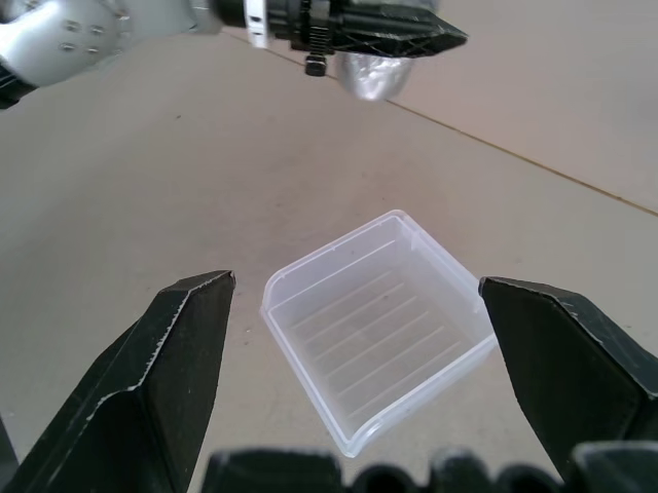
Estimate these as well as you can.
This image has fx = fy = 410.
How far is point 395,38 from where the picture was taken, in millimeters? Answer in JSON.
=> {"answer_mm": 233}
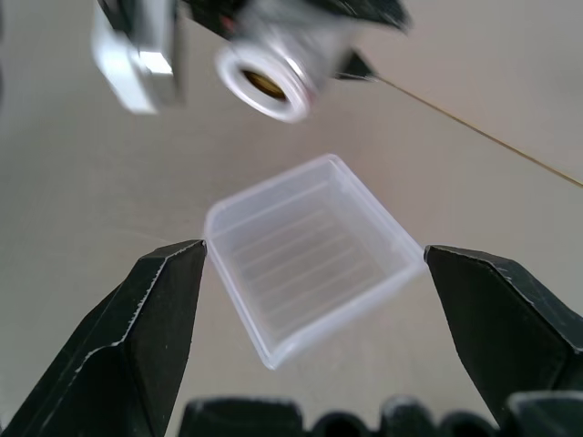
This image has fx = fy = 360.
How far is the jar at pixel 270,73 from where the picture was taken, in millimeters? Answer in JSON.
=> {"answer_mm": 156}
